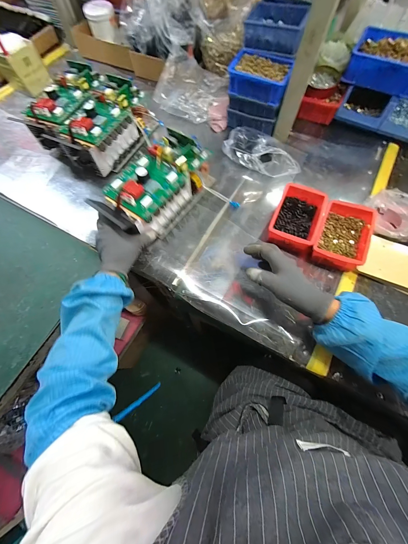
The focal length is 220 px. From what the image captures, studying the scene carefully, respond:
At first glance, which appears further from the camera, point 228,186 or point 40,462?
point 228,186

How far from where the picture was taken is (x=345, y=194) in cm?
55.7

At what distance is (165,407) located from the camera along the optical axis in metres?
1.049

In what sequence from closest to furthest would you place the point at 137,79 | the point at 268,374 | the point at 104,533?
1. the point at 104,533
2. the point at 268,374
3. the point at 137,79

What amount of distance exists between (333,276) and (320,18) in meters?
0.493

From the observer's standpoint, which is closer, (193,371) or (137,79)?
(137,79)

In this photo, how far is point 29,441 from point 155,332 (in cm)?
87.6

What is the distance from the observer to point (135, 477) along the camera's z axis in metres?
0.243

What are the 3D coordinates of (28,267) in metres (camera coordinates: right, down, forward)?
(-0.403, -0.011, 0.507)

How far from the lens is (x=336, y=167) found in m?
0.601

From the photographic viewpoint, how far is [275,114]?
1.918 feet

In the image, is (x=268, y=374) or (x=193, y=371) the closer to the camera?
(x=268, y=374)

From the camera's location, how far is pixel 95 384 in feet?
1.066

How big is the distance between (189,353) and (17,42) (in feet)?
4.191

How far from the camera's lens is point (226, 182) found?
0.590 m

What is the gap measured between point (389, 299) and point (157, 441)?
1.071 metres

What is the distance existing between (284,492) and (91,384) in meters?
0.266

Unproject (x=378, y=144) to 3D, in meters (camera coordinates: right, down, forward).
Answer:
(0.492, -0.359, 0.623)

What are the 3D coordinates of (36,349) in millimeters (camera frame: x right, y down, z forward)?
(-335, 156, 443)

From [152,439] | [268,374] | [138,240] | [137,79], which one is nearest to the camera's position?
[138,240]

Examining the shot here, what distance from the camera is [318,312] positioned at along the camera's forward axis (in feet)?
1.103

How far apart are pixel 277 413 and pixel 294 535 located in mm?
272

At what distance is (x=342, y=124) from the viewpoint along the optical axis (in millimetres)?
661
